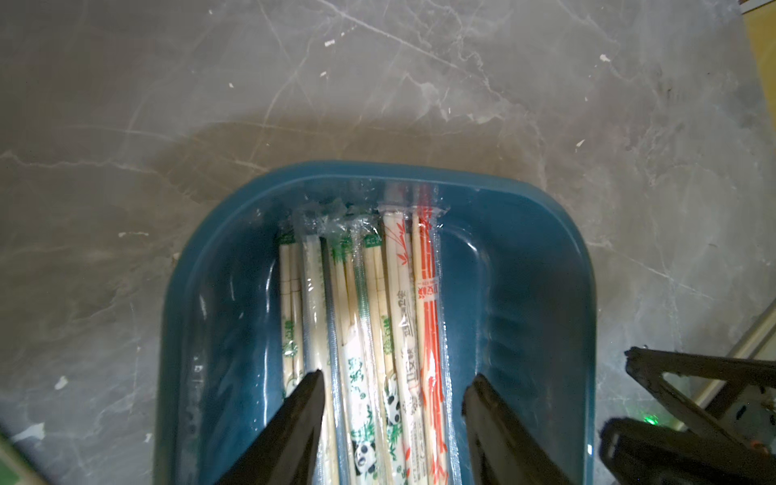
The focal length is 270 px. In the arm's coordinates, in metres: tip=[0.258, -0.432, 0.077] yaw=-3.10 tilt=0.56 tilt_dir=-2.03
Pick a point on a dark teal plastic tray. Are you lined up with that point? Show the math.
Dark teal plastic tray: pixel (518, 285)
Going straight down, the gripper lands at: (363, 341)
Gap right in the picture ≈ 0.085 m
Gap up in the picture ≈ 0.025 m
Picture right, in the arm's axes = (cos(yaw), sin(yaw)) = (cos(-3.10), sin(-3.10)) = (-0.999, -0.042)
Picture up, in the arm's axes = (-sin(yaw), cos(yaw)) = (0.042, -0.999)
Move = gap right · picture right + gap up · picture up = 0.085 · (-0.999, -0.042) + 0.025 · (0.042, -0.999) = (-0.084, -0.029) m
New position = tip + move = (0.258, -0.432) + (-0.084, -0.029) = (0.174, -0.461) m
Distance to move = √((-0.084)² + (-0.029)²) = 0.089 m
Lined up (within 0.02 m)? 0.089 ≥ 0.02, so no
